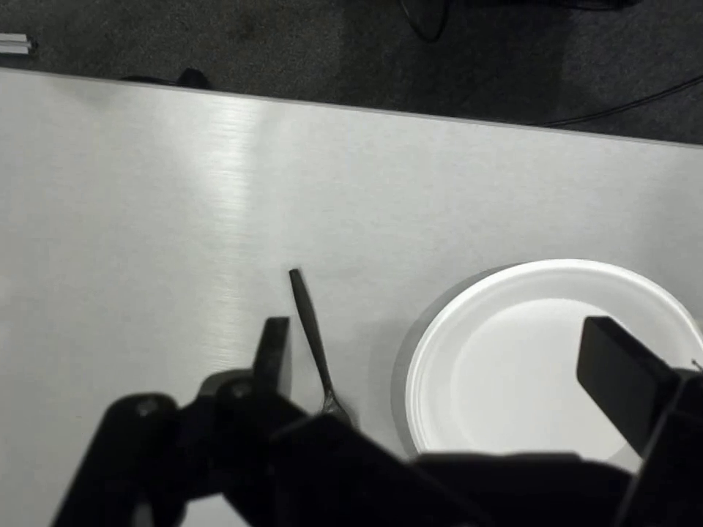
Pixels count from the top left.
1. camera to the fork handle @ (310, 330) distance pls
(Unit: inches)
17.0 in or so.
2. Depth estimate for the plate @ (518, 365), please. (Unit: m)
The plate @ (518, 365) sits about 0.436 m away.
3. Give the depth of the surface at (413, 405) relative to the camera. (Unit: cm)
42.6 cm, roughly.
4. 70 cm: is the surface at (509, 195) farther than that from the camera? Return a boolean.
False
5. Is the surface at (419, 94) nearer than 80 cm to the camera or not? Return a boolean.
False
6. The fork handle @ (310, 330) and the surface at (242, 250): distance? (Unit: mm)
Around 84 mm, point to point.
